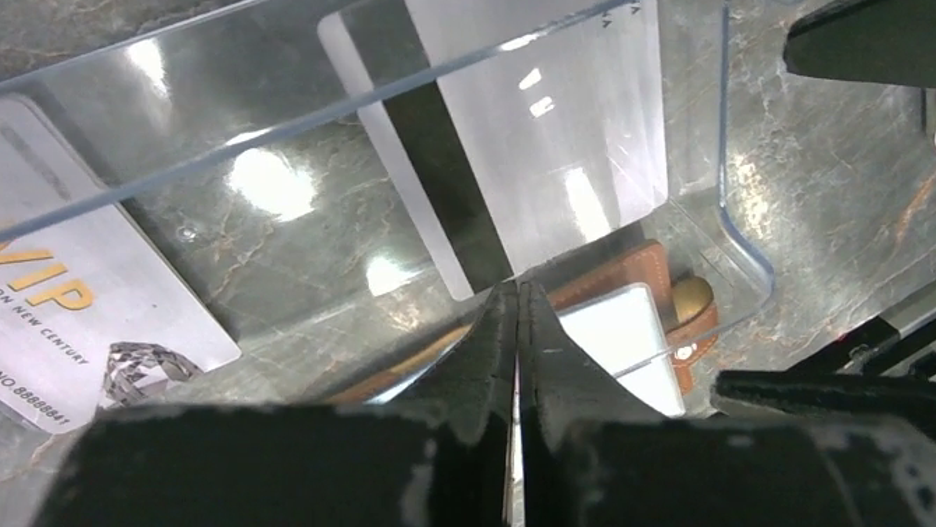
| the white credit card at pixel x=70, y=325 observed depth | 14.9 cm |
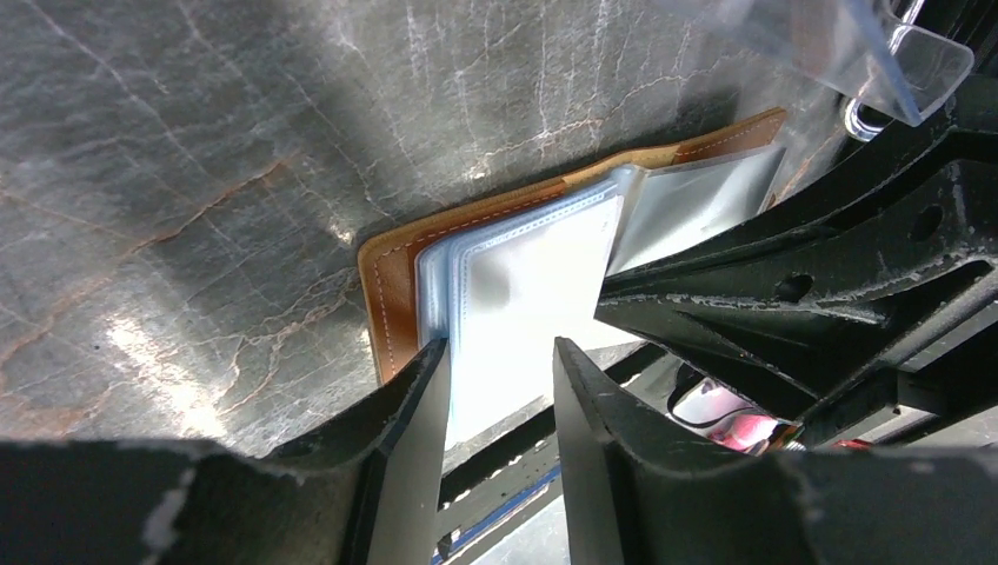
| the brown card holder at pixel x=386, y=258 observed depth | 12.2 cm |
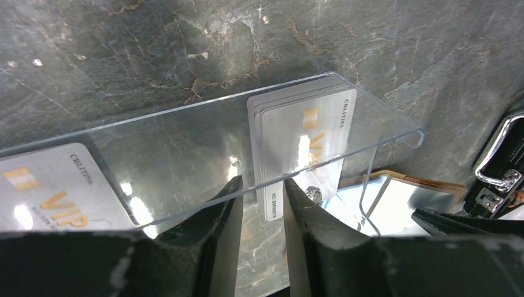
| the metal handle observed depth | 31.5 cm |
